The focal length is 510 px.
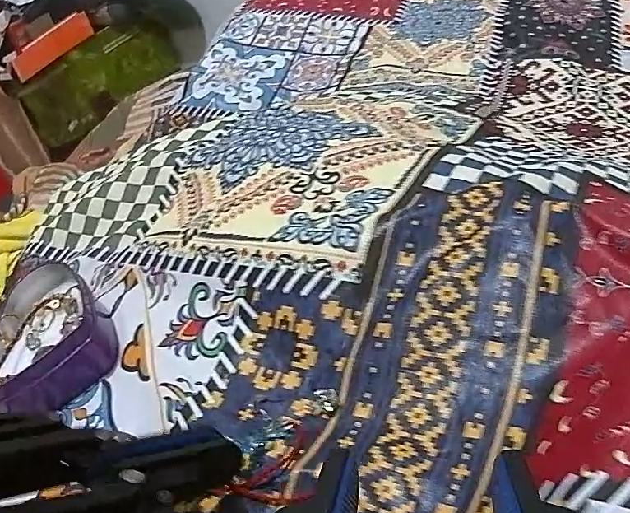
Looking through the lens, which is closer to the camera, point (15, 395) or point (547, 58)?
point (15, 395)

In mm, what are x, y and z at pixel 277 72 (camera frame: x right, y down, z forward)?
(-56, -239, 635)

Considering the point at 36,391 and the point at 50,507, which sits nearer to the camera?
the point at 50,507

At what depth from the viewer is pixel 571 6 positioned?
1.744 ft

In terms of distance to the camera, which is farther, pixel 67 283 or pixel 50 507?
pixel 67 283

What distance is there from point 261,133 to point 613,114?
1.107 ft

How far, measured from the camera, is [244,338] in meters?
0.255

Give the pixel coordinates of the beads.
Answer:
(269, 433)

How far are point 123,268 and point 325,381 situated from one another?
6.74 inches

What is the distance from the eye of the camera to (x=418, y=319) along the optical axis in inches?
8.52

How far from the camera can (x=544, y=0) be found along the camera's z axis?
547mm

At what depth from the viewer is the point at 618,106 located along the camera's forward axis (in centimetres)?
43.4

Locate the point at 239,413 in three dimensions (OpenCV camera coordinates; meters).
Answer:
(-0.036, 0.070, 0.225)

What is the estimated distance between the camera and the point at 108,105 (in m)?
1.310

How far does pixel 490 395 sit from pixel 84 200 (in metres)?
0.340

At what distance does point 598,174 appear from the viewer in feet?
0.876

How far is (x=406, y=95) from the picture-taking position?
461mm

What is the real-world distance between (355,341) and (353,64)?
0.471m
